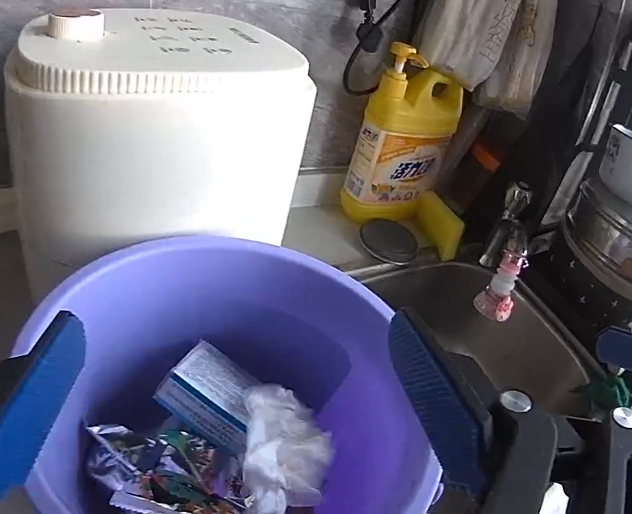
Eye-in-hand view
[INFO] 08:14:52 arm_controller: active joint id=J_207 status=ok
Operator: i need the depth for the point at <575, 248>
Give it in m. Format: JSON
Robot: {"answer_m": 0.520}
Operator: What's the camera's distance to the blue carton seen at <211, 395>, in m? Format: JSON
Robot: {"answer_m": 0.212}
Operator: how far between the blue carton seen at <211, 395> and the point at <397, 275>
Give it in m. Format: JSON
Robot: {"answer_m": 0.365}
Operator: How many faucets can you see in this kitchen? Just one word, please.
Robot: One
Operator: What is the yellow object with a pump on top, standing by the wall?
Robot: A bottle of dish soap
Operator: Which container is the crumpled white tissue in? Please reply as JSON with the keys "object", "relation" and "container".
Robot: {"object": "crumpled white tissue", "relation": "in", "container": "purple bin"}
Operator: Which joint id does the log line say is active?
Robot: The active joint id in the log is J_207.
